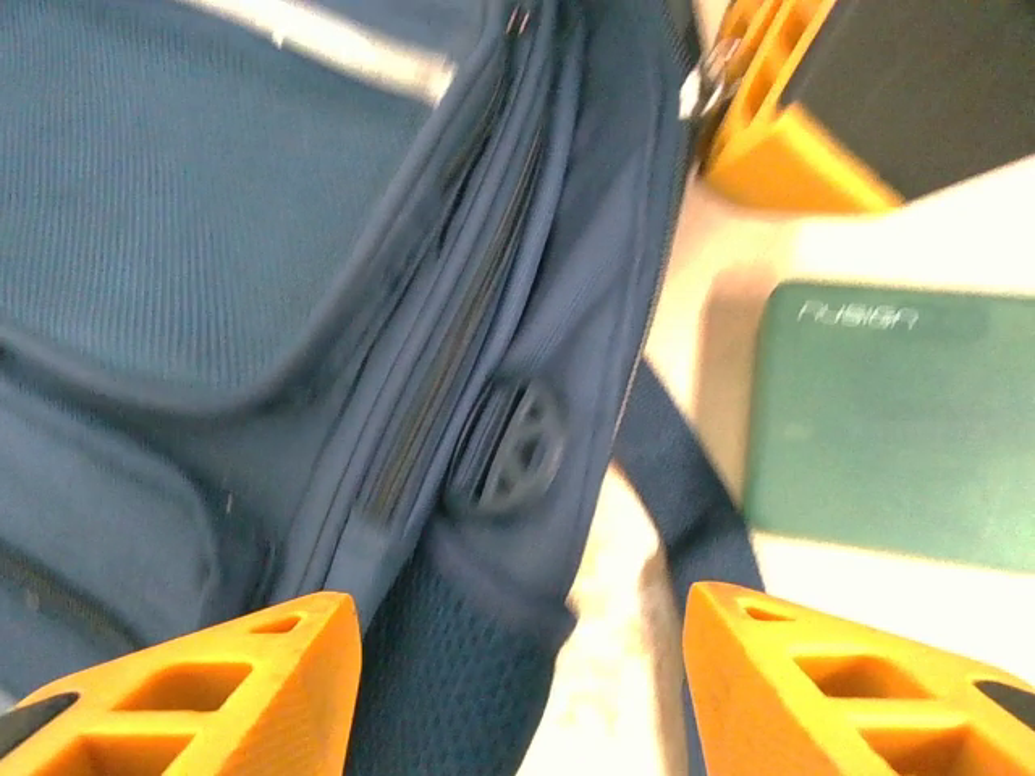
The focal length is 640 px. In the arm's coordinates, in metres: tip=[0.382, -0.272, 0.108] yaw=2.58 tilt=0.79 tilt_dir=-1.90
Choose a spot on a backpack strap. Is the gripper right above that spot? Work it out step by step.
Backpack strap: at (659, 453)
Where the gripper would land: (597, 606)
Gap right in the image ≈ 0.020 m
Gap up in the image ≈ 0.042 m
Image right, in the arm's axes = (cos(yaw), sin(yaw)) = (cos(2.58), sin(2.58)) = (-0.846, 0.533)
Image up, in the arm's axes = (-sin(yaw), cos(yaw)) = (-0.533, -0.846)
Move = gap right × image right + gap up × image up = 0.020 × (-0.846, 0.533) + 0.042 × (-0.533, -0.846) = (-0.039, -0.025) m
Goal = tip + move = (0.382, -0.272) + (-0.039, -0.025) = (0.343, -0.297) m
Length of the move = √((-0.039)² + (-0.025)²) = 0.046 m
Lined up (within 0.02 m)? 0.046 ≥ 0.02, so no
